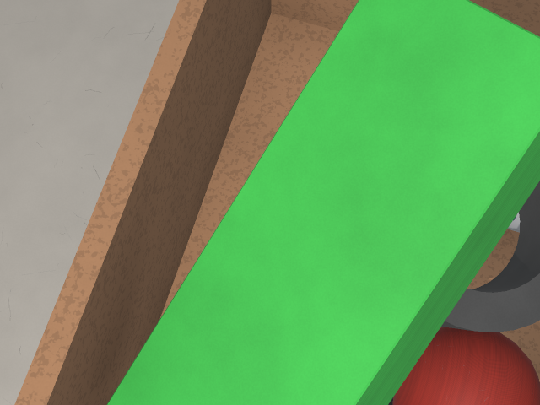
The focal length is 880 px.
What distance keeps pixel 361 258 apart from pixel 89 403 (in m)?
0.157

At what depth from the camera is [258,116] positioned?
59.0 cm

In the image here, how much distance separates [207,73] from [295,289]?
0.481 feet

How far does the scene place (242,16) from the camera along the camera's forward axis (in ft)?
1.716

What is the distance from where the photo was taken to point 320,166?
390 mm

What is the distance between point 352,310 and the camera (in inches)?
14.72

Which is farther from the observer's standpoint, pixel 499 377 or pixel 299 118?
pixel 499 377

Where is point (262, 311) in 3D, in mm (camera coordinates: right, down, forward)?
(-3, 49, 393)

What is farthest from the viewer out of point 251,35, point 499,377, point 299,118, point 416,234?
point 251,35

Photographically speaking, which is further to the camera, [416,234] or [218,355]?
[218,355]

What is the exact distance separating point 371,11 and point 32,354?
29.9cm

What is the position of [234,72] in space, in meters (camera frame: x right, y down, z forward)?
(-0.022, -0.080, 0.548)

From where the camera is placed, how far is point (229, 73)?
20.98 inches

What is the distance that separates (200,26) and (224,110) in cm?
12.7

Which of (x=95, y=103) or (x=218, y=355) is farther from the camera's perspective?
(x=95, y=103)

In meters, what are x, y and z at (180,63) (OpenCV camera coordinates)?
(-0.042, -0.065, 0.415)

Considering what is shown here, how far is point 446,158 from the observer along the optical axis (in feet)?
1.196

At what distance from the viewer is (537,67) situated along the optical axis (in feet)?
1.157

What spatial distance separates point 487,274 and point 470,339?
9.9 centimetres

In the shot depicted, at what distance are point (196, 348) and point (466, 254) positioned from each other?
13.0 cm

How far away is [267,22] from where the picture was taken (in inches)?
24.19

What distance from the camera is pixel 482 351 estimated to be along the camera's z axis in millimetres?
455

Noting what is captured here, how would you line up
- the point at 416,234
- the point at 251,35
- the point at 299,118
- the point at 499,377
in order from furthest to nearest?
1. the point at 251,35
2. the point at 499,377
3. the point at 299,118
4. the point at 416,234
